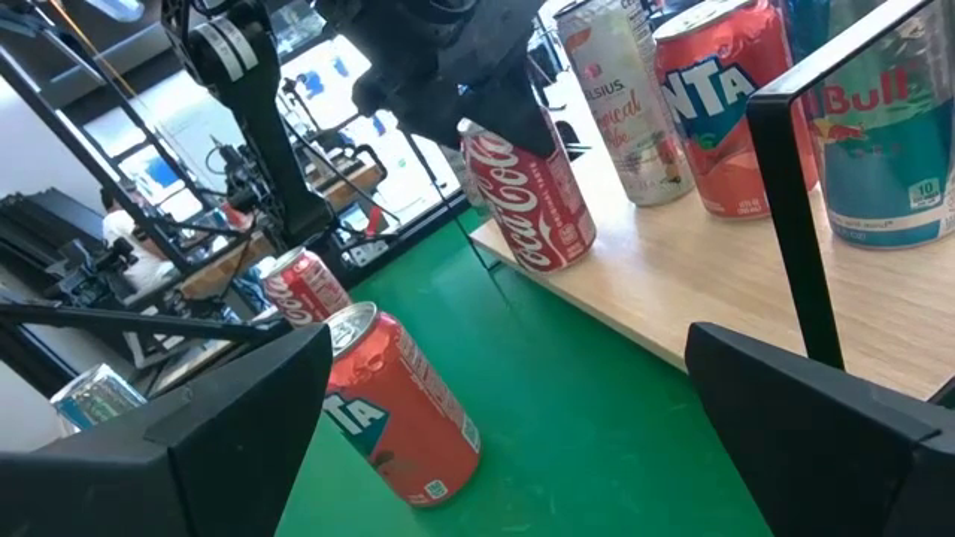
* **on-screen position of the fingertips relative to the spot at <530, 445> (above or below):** Above
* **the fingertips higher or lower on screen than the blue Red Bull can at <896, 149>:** Lower
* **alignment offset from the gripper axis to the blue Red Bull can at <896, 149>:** Right: 166 mm and up: 32 mm
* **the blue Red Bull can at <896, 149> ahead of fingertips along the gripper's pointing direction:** 109 mm
